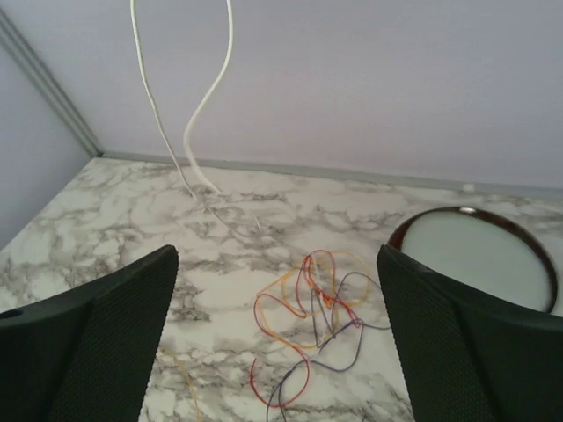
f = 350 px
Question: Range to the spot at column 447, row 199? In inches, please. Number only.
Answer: 22.2

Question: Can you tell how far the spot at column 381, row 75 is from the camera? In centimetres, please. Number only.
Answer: 51.2

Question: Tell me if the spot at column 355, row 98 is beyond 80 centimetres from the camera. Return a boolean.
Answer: false

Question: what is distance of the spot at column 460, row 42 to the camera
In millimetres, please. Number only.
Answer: 442

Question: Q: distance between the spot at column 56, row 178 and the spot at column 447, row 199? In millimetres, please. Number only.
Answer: 878

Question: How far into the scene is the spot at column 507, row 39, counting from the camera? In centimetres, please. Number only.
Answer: 42.2

